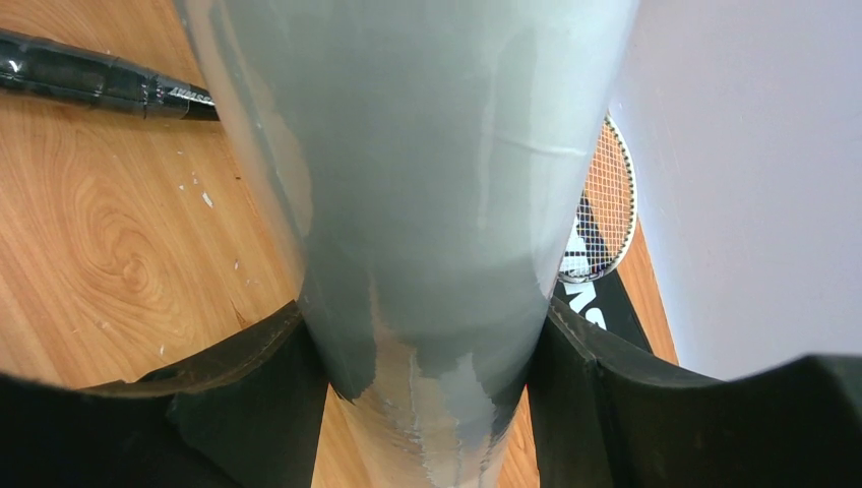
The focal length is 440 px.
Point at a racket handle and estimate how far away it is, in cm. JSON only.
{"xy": [64, 73], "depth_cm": 17.7}
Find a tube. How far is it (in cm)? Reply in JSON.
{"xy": [414, 109], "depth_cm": 5.3}
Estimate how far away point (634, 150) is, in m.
0.57
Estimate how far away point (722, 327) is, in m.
0.58
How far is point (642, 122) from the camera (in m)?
0.55
